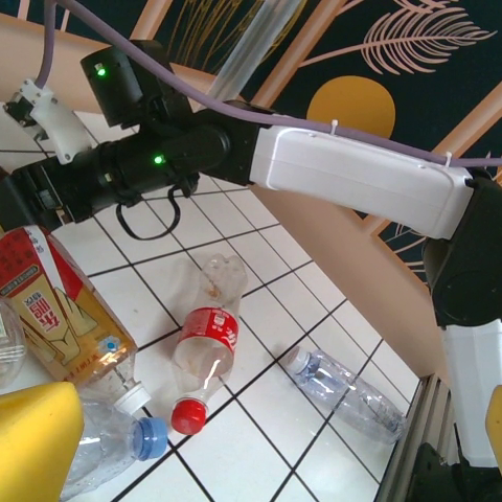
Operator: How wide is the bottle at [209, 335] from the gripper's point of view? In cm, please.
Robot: 5.8 cm.
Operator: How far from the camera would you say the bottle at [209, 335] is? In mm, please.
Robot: 420 mm.
